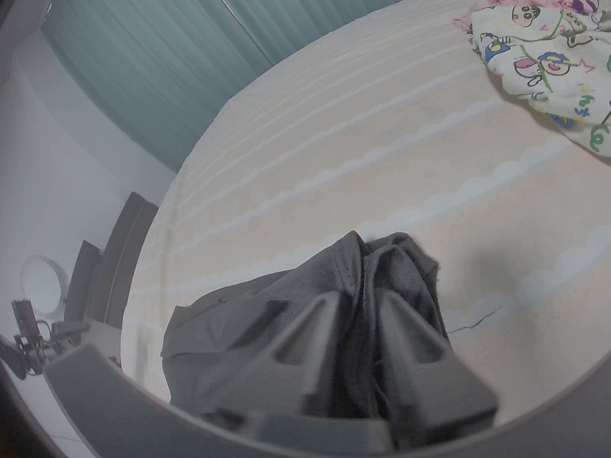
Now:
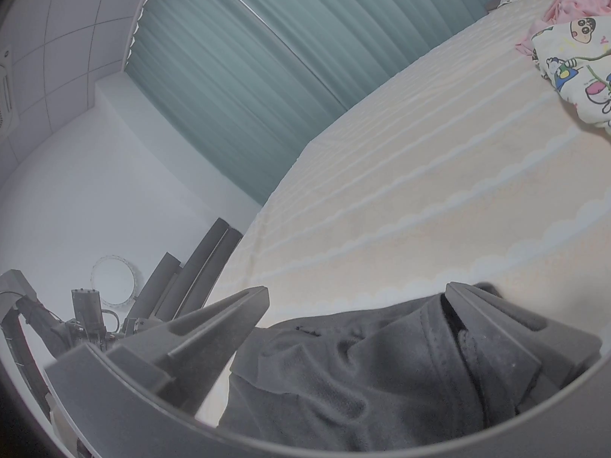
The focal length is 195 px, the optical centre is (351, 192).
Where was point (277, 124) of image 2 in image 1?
[194, 81]
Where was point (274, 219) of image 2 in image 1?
[189, 186]
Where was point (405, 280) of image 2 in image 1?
[322, 236]
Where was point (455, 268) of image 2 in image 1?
[371, 221]
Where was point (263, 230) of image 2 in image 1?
[178, 199]
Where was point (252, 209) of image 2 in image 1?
[168, 179]
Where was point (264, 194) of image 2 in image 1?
[181, 161]
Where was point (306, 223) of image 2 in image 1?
[222, 186]
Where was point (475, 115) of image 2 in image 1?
[401, 77]
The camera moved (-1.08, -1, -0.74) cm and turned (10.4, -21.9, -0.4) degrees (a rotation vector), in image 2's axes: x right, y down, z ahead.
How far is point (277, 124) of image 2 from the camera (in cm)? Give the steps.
In image 1: (194, 81)
Lens distortion: too large to triangulate
Depth ≈ 166.5 cm
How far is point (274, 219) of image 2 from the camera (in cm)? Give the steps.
In image 1: (189, 186)
Lens distortion: too large to triangulate
Depth ≈ 57.4 cm
